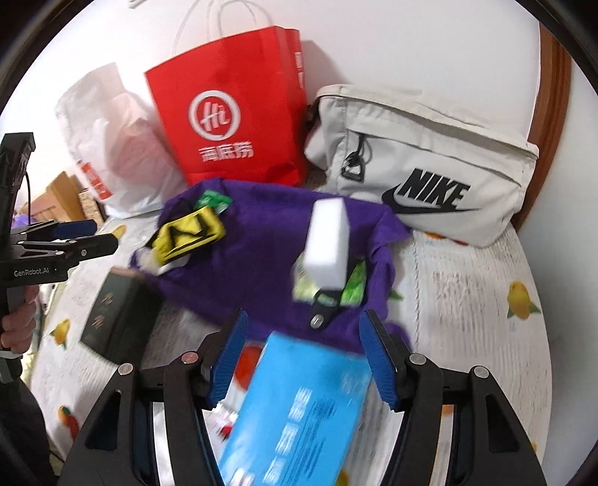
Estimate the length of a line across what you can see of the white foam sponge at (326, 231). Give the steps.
True size ≈ 9.2 cm
Edges: (323, 288), (329, 198)
Apparent size = sqrt((329 - 323)^2 + (288 - 198)^2) = 90 px
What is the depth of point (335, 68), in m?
0.293
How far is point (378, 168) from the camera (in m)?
0.260
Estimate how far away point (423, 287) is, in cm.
24.9
